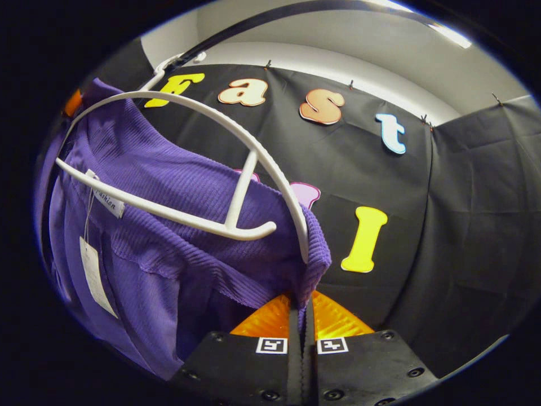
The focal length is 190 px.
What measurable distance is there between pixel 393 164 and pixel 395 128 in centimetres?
26.9

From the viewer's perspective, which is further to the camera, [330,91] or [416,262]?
[330,91]

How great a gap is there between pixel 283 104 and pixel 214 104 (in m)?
0.318

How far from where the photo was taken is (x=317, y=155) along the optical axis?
26.45 inches

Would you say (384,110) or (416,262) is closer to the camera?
(416,262)

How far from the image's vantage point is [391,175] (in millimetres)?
681

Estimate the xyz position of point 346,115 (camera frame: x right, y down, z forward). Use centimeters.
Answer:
(34.4, -48.2, 71.2)

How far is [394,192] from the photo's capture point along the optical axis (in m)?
0.673

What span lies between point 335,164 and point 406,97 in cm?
129.9

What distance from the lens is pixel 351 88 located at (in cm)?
75.8

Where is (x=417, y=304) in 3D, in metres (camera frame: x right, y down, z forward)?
(0.685, 0.569, 0.521)

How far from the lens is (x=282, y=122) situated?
68.4 cm

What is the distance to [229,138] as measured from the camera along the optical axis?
2.184 ft

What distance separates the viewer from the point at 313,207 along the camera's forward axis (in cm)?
64.5

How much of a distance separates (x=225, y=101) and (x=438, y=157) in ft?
3.967

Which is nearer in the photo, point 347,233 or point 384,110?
point 347,233

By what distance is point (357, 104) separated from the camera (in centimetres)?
73.2

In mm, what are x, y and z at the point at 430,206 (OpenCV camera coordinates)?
(816, 15, 662)

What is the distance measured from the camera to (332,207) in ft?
2.130

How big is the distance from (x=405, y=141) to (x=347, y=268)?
802 mm

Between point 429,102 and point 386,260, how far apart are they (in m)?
1.878
